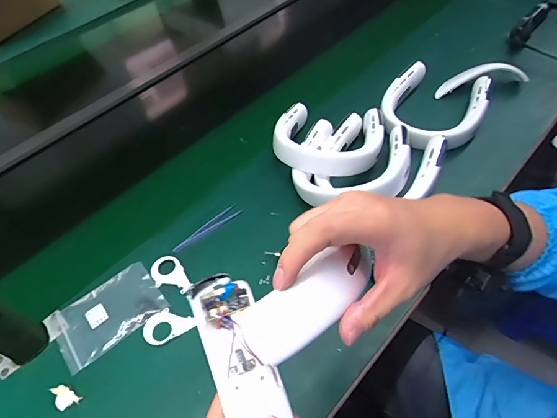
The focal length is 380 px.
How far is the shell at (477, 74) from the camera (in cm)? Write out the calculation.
Edges: (434, 96), (528, 77)
Physical span ≈ 19.9 cm
Span in the image = √((528 - 434)² + (96 - 77)²) = 96 px
Distance from the camera = focal length · physical span / span in the image = 380 · 19.9 / 96 = 78.8 cm
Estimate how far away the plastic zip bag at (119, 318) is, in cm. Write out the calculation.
Edges: (58, 348), (153, 281)
Physical span ≈ 16.9 cm
Span in the image = √((153 - 58)² + (348 - 281)²) = 116 px
Distance from the camera = focal length · physical span / span in the image = 380 · 16.9 / 116 = 55.4 cm
